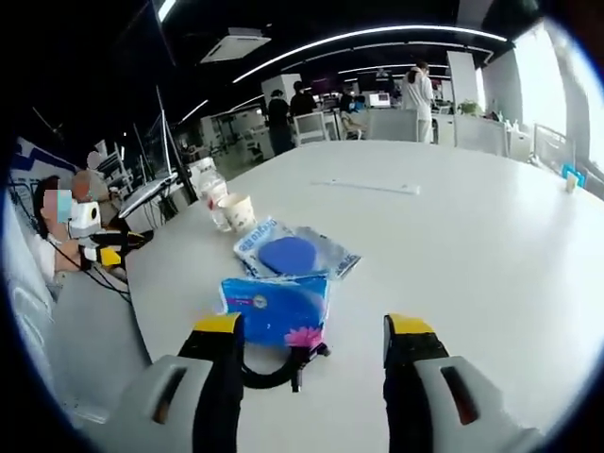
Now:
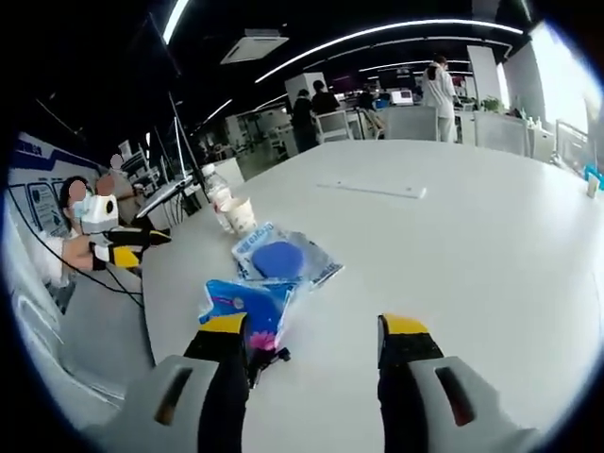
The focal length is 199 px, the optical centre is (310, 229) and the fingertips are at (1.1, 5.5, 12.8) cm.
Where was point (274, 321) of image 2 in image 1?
[312, 317]
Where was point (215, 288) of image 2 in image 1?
[232, 287]
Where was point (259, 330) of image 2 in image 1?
[294, 327]
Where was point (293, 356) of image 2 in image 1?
[333, 351]
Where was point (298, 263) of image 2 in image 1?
[312, 257]
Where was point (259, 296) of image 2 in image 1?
[287, 292]
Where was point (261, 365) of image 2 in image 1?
[301, 364]
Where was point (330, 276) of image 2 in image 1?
[351, 267]
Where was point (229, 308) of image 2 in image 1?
[246, 307]
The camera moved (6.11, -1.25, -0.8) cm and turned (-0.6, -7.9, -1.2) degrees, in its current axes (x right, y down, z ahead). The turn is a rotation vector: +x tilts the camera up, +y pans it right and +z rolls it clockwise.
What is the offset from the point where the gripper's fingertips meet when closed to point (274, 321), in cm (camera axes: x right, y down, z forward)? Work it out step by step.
In image 1: (312, 317)
Lens distortion: small
Corrected for the turn = (312, 317) rotated by (0.6, 7.9, 1.2) degrees = (338, 316)
Disparity in x = 338 - 274 = 64 px
Pixels from centre = 338 - 310 = 28 px
Depth = (focal length · move right - pixels from centre · move ahead) / disparity = (199 · 6.11 - 28 · (-0.8)) / 64 = (1215.89 - (-22.4)) / 64 = 1238.29 / 64 = 19.3 cm
Right of the camera ≈ -3.8 cm
Down from the camera ≈ 9.8 cm
From the fingertips = (right, down, depth) - fingertips = (-3.8, 9.8, 19.3) - (1.1, 5.5, 12.8) = (-4.9, 4.3, 6.5) cm
Between the fingers? no
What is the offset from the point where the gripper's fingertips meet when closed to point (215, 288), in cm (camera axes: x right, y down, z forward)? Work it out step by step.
In image 1: (232, 287)
Lens distortion: too large to triangulate
Depth ≈ 22.8 cm
Right of the camera ≈ -12.2 cm
Down from the camera ≈ 7.6 cm
From the fingertips = (right, down, depth) - fingertips = (-12.2, 7.6, 22.8) - (1.1, 5.5, 12.8) = (-13.3, 2.1, 10.0) cm
Between the fingers? no
